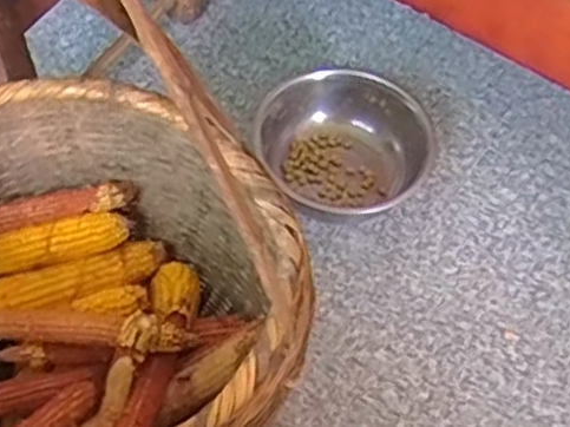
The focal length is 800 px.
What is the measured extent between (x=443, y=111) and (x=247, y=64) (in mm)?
290

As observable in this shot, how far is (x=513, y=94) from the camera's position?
117.1cm

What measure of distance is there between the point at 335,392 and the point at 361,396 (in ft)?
0.097

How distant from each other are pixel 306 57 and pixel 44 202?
49.5 centimetres

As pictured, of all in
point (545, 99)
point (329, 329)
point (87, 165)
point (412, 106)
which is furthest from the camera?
point (545, 99)

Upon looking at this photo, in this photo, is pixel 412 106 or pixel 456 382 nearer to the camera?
pixel 456 382

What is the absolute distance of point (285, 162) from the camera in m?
1.072

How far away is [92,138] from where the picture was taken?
82.5 centimetres

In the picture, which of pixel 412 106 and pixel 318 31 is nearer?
pixel 412 106

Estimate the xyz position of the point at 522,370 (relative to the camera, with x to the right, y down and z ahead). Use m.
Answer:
(0.274, 0.182, 0.940)

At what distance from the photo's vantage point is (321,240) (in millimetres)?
1014

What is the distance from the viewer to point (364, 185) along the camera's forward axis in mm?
1061

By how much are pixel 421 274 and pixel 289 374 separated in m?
0.412

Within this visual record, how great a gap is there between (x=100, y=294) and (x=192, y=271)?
0.107m

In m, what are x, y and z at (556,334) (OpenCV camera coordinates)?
(0.324, 0.144, 0.971)

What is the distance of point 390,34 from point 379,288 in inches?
16.96

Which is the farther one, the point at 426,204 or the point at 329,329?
the point at 426,204

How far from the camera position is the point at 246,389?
58.5cm

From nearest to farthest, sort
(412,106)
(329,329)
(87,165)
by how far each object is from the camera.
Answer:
1. (87,165)
2. (329,329)
3. (412,106)

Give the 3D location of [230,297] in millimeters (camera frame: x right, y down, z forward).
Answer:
(-61, 95, 905)

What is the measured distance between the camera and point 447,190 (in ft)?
3.534

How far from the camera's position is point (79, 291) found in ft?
2.789

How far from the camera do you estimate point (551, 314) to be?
0.984m
